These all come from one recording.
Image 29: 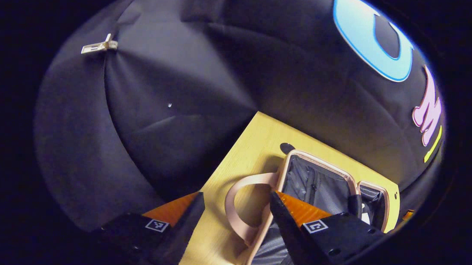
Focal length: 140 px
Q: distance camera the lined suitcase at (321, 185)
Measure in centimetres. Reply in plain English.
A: Close to 23.8 centimetres.
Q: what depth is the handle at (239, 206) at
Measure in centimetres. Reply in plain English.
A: It's about 22.6 centimetres away.
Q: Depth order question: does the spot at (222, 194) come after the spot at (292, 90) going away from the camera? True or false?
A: False
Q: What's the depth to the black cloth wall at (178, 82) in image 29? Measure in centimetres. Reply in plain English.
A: I'd say 33.6 centimetres.
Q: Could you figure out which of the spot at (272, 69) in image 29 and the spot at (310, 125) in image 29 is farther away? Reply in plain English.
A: The spot at (310, 125) in image 29, I'd say.
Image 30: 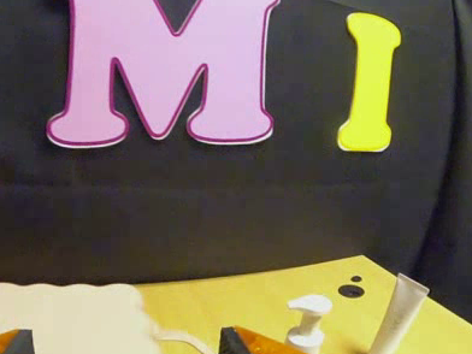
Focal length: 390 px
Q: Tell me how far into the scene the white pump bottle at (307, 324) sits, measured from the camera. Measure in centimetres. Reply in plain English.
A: Roughly 40.9 centimetres from the viewpoint.
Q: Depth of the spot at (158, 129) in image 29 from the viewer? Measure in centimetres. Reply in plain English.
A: Around 39.6 centimetres.
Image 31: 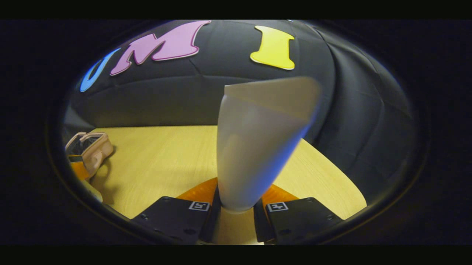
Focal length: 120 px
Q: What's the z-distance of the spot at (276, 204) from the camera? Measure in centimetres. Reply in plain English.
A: I'd say 7.1 centimetres.
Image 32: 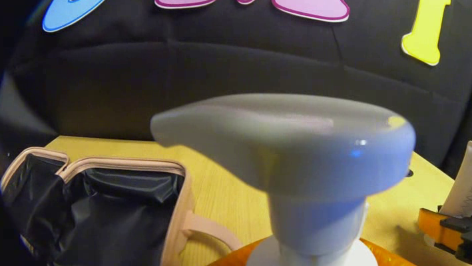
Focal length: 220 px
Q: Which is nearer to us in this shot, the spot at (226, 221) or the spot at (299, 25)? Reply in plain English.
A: Should be the spot at (226, 221).
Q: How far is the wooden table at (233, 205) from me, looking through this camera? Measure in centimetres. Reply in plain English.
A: Its depth is about 31.8 centimetres.
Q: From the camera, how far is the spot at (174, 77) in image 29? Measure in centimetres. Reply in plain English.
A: Close to 32.1 centimetres.
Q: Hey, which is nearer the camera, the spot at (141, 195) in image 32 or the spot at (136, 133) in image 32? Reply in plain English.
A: The spot at (141, 195) in image 32 is closer.
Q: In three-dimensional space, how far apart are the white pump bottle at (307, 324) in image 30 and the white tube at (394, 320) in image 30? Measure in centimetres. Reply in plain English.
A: Estimated: 18.0 centimetres.
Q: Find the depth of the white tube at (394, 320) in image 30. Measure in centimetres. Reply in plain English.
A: About 49.5 centimetres.
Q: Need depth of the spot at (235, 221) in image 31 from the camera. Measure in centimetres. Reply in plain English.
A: It's about 11.3 centimetres away.
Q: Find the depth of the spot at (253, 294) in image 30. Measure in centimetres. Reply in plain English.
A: 70.8 centimetres.
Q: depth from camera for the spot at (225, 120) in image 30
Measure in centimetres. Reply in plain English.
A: It's about 60.9 centimetres away.
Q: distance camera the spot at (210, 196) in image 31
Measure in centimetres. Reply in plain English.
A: Around 9.2 centimetres.
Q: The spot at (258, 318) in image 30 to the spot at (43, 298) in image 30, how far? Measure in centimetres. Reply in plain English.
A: It comes to 37.4 centimetres.
